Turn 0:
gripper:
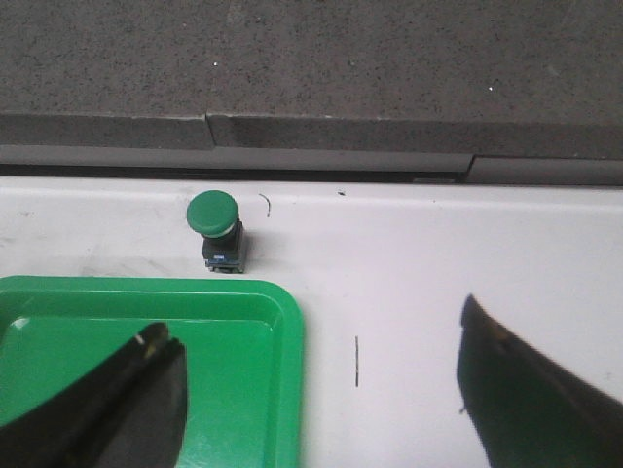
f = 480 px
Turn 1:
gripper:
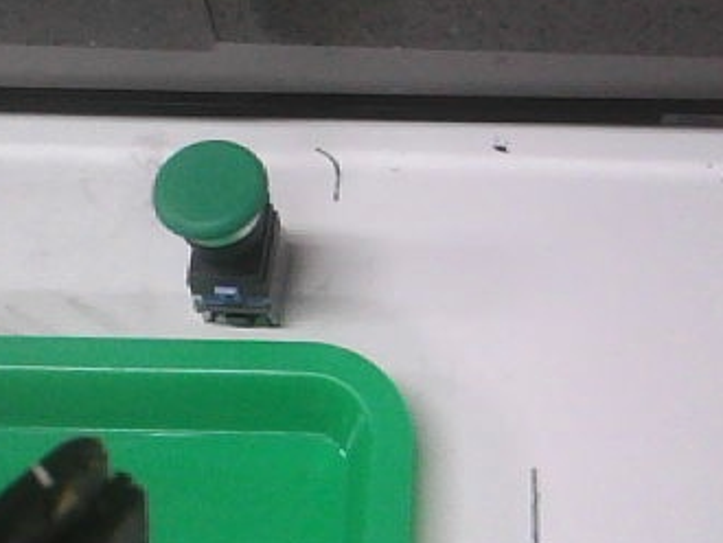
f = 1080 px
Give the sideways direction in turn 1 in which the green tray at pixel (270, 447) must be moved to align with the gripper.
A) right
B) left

A) right

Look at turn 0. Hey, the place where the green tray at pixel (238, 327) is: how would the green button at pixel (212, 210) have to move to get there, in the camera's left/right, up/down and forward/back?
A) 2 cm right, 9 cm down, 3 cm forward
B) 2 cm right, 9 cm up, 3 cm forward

A) 2 cm right, 9 cm down, 3 cm forward

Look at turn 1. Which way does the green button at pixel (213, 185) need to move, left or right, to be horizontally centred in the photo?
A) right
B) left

A) right

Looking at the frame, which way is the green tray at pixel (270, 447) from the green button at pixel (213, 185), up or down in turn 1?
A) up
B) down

B) down

